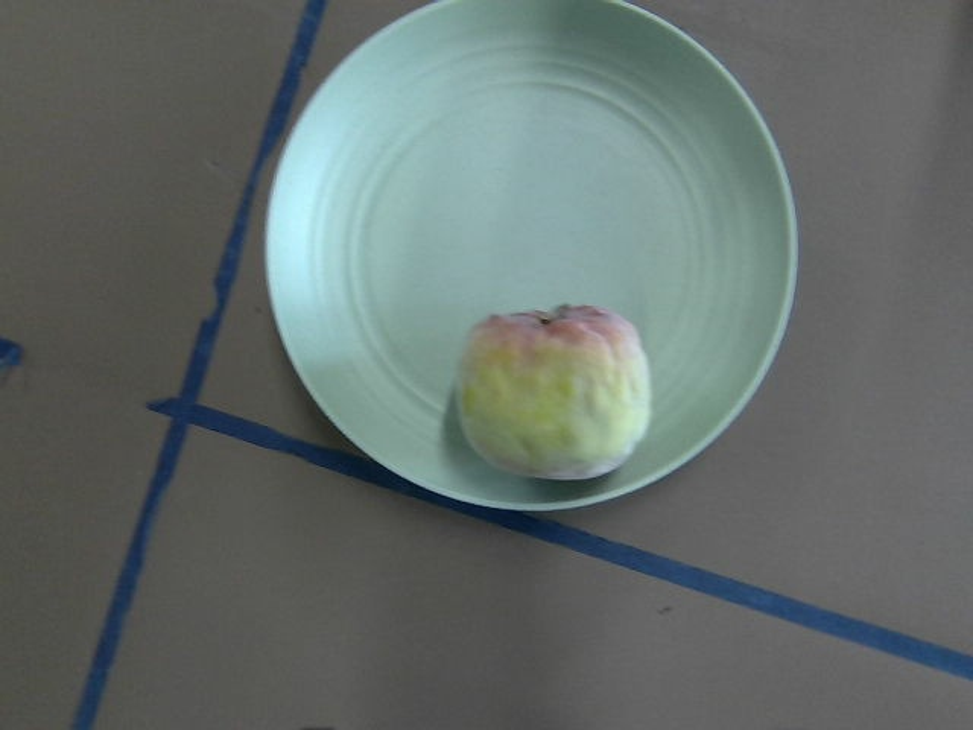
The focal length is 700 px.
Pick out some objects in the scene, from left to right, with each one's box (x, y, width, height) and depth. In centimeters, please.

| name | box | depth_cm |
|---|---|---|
| light green plate | [268, 0, 529, 509] | 33.1 |
| yellow and pink apple | [458, 306, 193, 173] | 25.4 |

